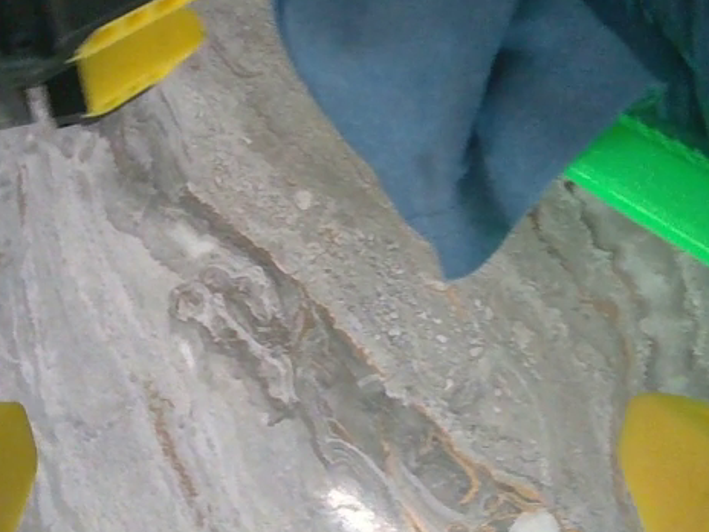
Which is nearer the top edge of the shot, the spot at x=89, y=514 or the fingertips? The fingertips
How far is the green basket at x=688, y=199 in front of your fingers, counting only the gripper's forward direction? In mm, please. 58 mm
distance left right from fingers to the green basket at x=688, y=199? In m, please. Right 0.087 m
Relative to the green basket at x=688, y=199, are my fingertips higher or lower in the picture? Lower
